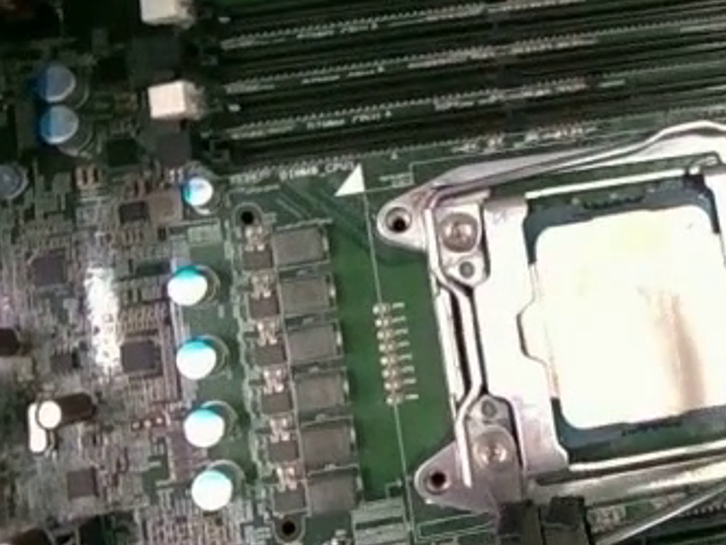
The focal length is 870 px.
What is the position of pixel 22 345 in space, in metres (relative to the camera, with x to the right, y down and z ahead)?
(-0.072, 0.015, 0.197)

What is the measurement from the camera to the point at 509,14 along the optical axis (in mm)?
188

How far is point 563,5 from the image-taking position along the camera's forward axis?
188 mm

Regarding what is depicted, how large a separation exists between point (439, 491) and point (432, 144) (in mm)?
75

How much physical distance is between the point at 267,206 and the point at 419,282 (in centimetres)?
3.8

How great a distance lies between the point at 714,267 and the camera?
178 mm

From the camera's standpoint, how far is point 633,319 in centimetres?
17.9

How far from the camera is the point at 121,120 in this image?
0.198 meters

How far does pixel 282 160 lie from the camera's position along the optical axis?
19.1cm

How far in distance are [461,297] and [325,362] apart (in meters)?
0.032

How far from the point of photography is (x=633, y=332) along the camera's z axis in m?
0.179

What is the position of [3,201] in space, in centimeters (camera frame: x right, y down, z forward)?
(-7.7, -1.6, 19.9)

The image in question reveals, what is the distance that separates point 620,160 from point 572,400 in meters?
0.053

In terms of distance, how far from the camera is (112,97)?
19.9cm

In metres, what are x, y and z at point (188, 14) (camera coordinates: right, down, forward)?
(-0.036, -0.054, 0.183)

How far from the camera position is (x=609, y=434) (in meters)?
0.182

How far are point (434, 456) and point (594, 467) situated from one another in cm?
3.4

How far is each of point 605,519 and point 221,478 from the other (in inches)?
3.15
